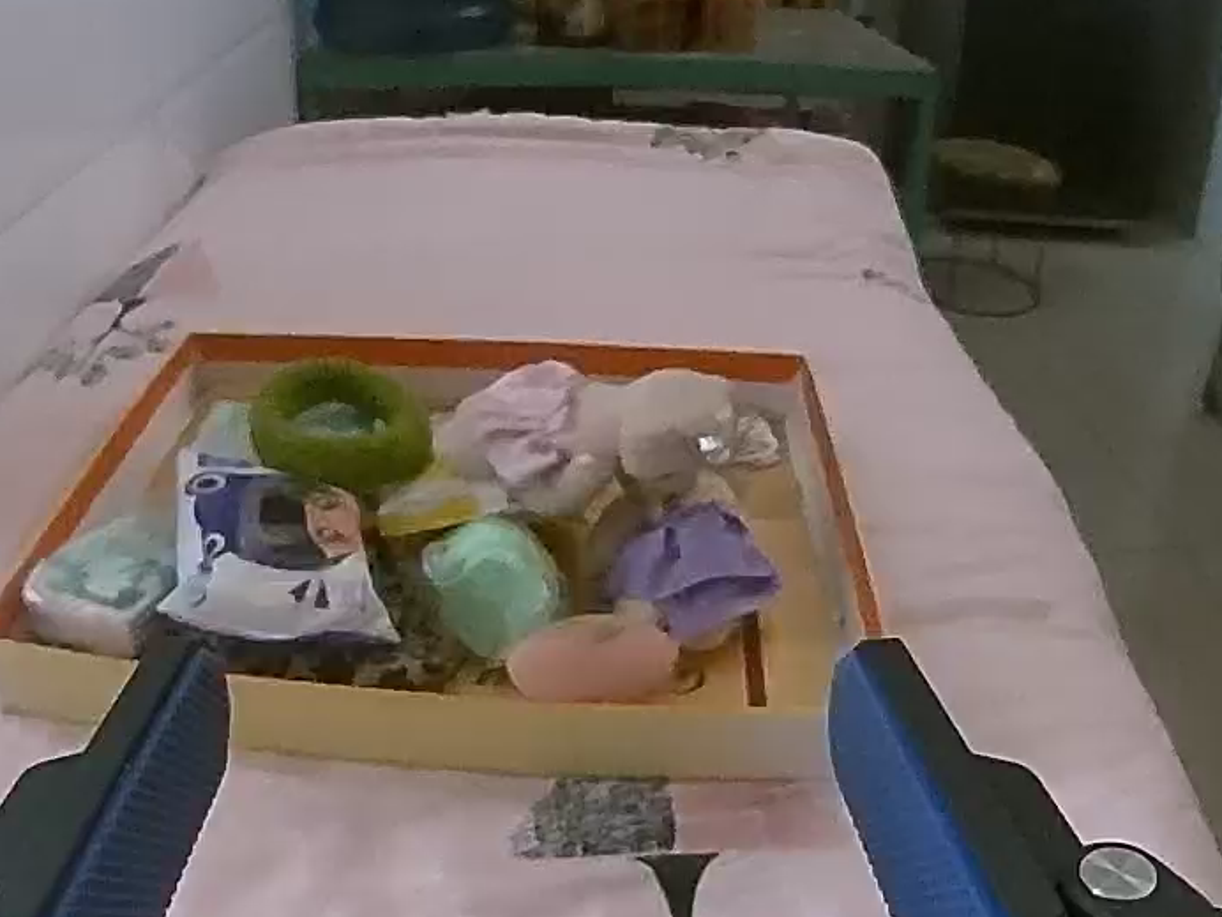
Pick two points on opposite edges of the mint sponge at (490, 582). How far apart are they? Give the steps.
Physical size: about 4.2 cm
Edges: (438, 620), (542, 546)
Size in pixels = sqrt((542 - 438)^2 + (620 - 546)^2) = 128 px
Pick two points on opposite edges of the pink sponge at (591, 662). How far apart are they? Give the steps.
Physical size: about 5.3 cm
Edges: (506, 677), (679, 647)
Size in pixels = sqrt((679 - 506)^2 + (677 - 647)^2) = 176 px
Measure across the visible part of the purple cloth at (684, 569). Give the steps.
Physical size: about 4.7 cm
Edges: (653, 521), (726, 631)
Size in pixels = sqrt((726 - 653)^2 + (631 - 521)^2) = 132 px
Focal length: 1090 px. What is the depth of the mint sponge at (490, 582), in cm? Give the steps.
Distance = focal length * physical size / size in pixels = 1090 * 4.2 / 128 = 35.8 cm
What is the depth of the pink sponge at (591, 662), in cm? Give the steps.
Distance = focal length * physical size / size in pixels = 1090 * 5.3 / 176 = 32.8 cm
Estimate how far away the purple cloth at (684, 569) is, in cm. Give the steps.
Distance = focal length * physical size / size in pixels = 1090 * 4.7 / 132 = 38.8 cm
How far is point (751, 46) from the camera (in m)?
1.329
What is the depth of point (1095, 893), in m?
0.071
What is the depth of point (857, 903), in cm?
27.6
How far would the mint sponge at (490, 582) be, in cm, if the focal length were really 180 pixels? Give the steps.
Distance = focal length * physical size / size in pixels = 180 * 4.2 / 128 = 5.9 cm
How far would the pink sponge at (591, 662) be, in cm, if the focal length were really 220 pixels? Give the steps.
Distance = focal length * physical size / size in pixels = 220 * 5.3 / 176 = 6.6 cm
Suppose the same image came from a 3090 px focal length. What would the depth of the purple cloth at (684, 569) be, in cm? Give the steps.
Distance = focal length * physical size / size in pixels = 3090 * 4.7 / 132 = 110.0 cm
